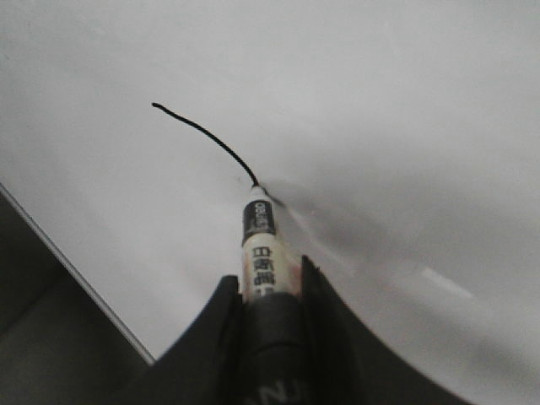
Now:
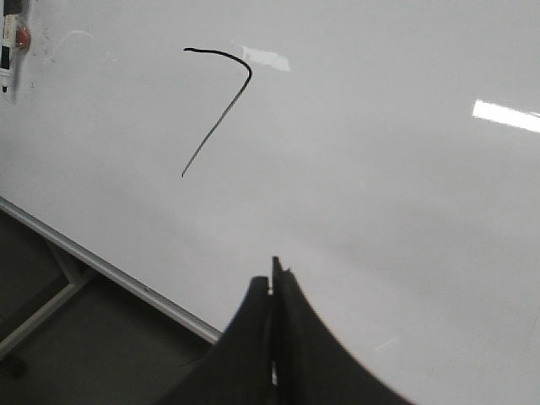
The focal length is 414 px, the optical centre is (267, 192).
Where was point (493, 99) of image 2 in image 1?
out of view
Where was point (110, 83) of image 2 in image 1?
[59, 103]
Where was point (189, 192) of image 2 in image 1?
[179, 291]
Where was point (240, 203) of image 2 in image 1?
hidden
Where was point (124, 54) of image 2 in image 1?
[64, 65]
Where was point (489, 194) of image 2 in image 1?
out of view
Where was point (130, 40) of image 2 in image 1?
[65, 44]
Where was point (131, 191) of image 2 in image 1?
[114, 252]
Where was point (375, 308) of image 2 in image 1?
out of view
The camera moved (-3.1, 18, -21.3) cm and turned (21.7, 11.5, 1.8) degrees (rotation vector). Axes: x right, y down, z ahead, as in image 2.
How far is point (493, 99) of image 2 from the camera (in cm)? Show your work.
Match in image 1: out of view, so can't triangulate
Depth ≈ 30.4 cm
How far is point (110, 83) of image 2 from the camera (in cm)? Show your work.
Match in image 1: (59, 103)
Lens distortion: small
With the camera's turn undone = (59, 103) rotated by (-21.7, -11.5, -1.8) degrees = (-58, 270)
Parallax in y = 270 - 83 = 187 px
Pixels from centre = 270 - 192 = 78 px
Depth = (focal length · move down - pixels from centre · move ahead) / parallax = (414 · 18 - 78 · (-21.3)) / 187 = (7452 - (-1661.4)) / 187 = 9113.4 / 187 = 48.7 cm
